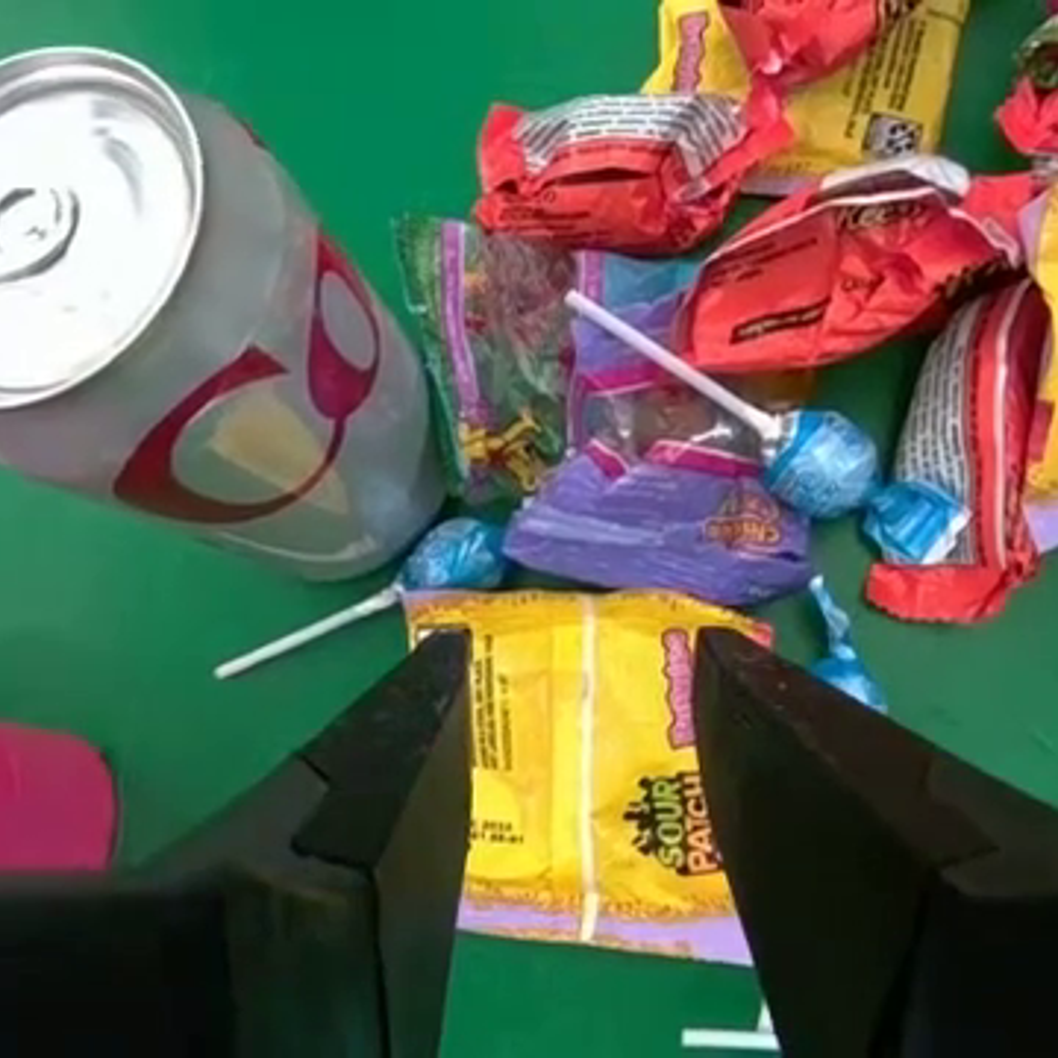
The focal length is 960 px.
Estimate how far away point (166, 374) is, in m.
0.129
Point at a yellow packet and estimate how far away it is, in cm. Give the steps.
Position in the image: (583, 771)
Endpoints: (566, 941), (591, 595)
Apparent size = sqrt((591 - 566)^2 + (941 - 595)^2) = 347 px
True size ≈ 7.5 cm
Depth = focal length * true size / apparent size = 960 * 7.5 / 347 = 20.7 cm
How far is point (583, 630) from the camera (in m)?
0.205
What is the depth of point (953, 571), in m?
0.197
